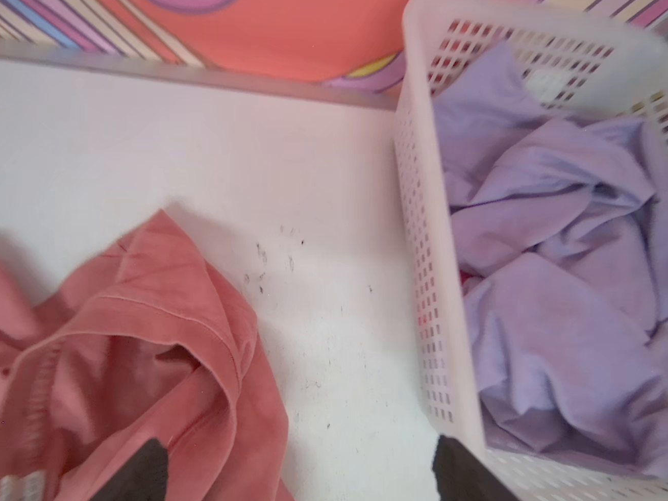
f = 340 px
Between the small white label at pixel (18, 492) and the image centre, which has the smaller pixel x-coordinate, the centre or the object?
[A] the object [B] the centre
[A] the object
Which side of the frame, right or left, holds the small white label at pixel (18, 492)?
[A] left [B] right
[A] left
